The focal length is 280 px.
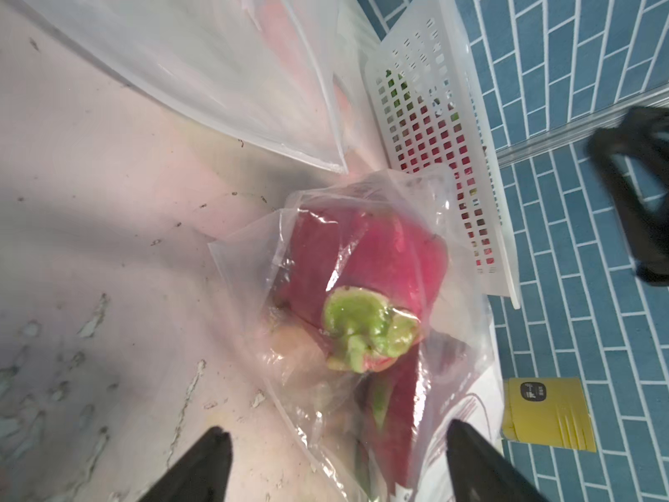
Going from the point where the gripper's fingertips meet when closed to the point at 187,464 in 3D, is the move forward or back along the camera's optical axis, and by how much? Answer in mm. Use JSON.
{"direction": "back", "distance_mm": 20}

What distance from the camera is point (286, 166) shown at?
0.674 ft

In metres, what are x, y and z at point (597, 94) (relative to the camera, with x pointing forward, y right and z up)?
(0.603, 0.552, 0.305)

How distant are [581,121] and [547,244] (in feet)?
0.89

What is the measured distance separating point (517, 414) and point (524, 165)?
1.853 feet

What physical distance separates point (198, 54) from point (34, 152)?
0.10m

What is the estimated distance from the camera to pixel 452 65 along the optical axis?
27.8 centimetres

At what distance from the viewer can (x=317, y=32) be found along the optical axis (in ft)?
0.94

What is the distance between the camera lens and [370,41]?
16.00 inches

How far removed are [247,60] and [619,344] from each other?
30.81 inches

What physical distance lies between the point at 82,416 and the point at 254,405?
0.07 metres

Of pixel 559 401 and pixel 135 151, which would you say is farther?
pixel 559 401

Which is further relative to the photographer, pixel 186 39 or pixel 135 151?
pixel 186 39

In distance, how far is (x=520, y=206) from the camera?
2.349 feet

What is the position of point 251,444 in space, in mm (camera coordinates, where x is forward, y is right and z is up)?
(137, -42, -92)

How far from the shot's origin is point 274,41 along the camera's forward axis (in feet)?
0.74

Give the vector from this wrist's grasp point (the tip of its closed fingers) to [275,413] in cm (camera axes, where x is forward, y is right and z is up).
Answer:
(6.0, -3.4, -2.8)

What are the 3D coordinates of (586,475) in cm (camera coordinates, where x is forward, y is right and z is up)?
(53.0, 50.8, -42.1)

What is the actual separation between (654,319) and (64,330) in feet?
2.75

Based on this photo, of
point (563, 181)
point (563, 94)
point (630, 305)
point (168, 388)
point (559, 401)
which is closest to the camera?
point (168, 388)

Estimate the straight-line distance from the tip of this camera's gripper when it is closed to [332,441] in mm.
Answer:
106

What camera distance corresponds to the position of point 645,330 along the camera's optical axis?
530 mm

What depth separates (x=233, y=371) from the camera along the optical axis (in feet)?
0.45

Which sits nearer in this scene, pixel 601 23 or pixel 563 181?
pixel 601 23

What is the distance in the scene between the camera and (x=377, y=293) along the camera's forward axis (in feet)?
0.37

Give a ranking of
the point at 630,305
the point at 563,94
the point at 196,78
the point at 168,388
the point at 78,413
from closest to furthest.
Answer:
the point at 78,413 → the point at 168,388 → the point at 196,78 → the point at 630,305 → the point at 563,94

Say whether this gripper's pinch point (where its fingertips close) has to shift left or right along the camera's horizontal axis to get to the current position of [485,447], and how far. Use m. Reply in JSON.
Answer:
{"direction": "right", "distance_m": 0.040}
